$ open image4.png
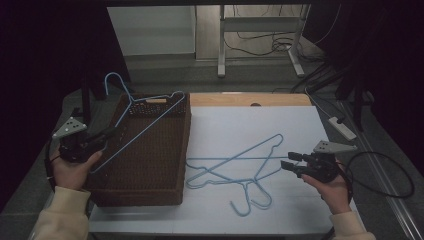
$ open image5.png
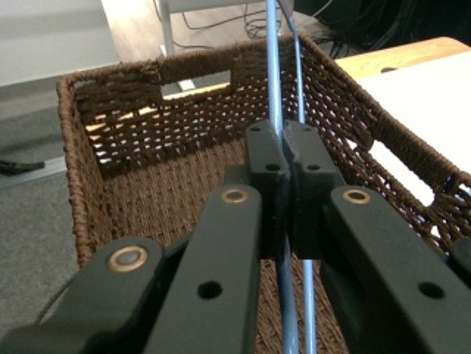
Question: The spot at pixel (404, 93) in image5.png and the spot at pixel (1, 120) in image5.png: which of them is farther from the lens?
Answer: The spot at pixel (1, 120) in image5.png

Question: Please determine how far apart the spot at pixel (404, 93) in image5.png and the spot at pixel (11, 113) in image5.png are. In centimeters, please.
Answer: Approx. 156.6 cm

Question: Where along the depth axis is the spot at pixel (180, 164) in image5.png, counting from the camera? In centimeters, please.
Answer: Approx. 37.9 cm

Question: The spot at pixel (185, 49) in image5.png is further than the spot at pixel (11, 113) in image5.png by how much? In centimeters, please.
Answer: Approx. 52.5 cm

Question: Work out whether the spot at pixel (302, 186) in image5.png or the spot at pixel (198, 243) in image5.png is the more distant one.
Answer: The spot at pixel (302, 186) in image5.png

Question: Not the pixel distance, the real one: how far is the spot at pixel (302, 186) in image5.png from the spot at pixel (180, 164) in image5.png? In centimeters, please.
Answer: Approx. 30.5 cm

